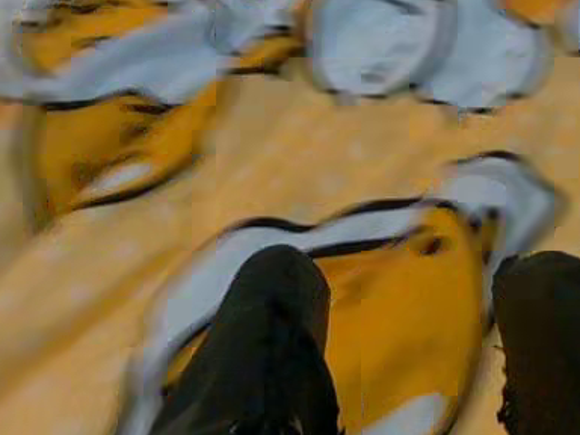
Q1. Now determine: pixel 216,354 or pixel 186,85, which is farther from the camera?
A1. Pixel 186,85

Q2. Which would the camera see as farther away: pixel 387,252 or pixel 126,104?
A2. Pixel 126,104

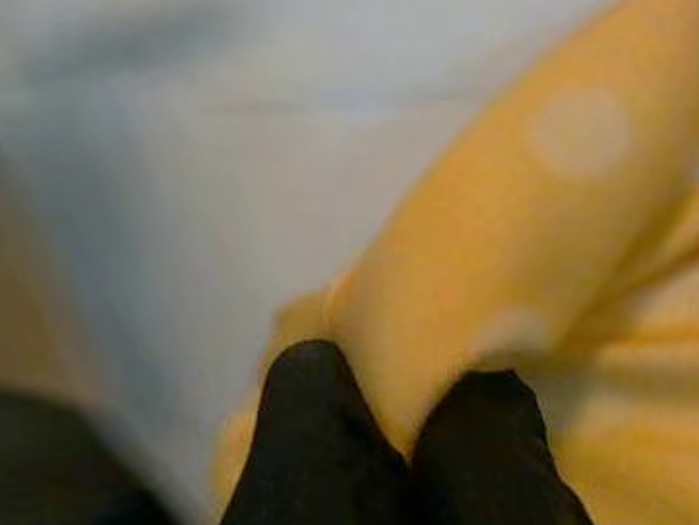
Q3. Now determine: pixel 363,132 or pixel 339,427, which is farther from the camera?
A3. Pixel 363,132

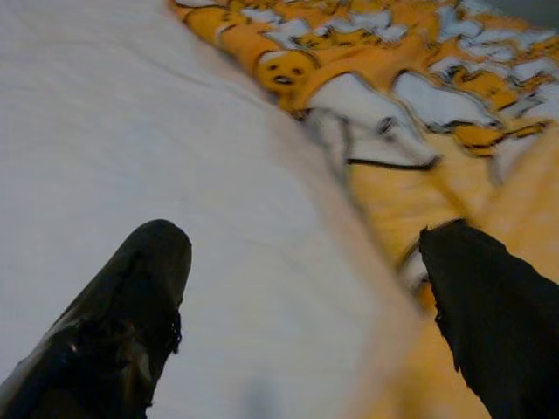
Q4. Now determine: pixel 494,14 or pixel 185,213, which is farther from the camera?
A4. Pixel 494,14

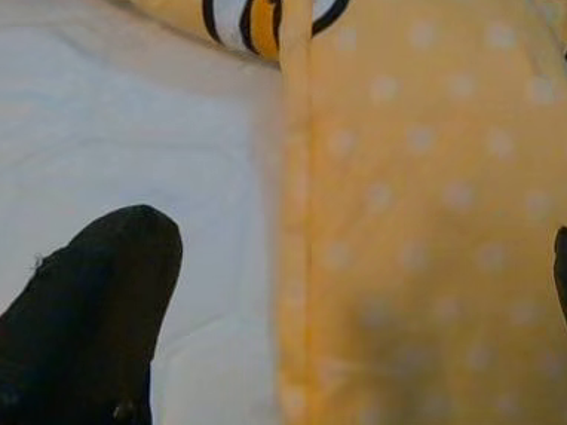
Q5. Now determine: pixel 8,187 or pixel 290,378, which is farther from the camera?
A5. Pixel 8,187

